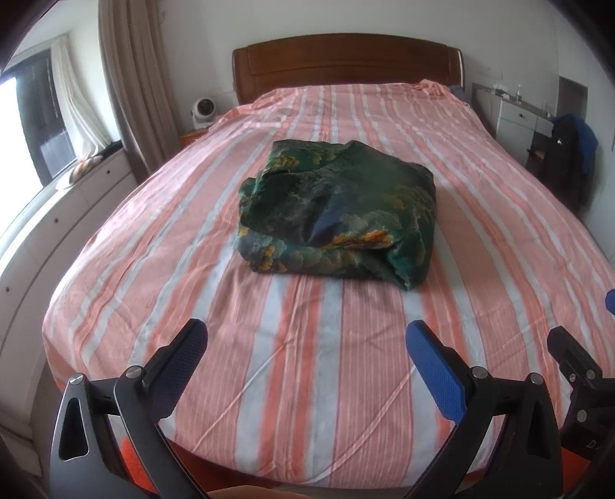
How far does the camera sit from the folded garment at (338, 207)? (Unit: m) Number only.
0.288
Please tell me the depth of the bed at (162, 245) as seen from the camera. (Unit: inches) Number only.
18.0
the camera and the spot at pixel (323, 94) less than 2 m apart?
yes
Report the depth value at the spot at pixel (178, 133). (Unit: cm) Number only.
189.6
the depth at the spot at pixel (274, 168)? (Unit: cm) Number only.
33.3
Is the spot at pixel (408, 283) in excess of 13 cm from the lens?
yes
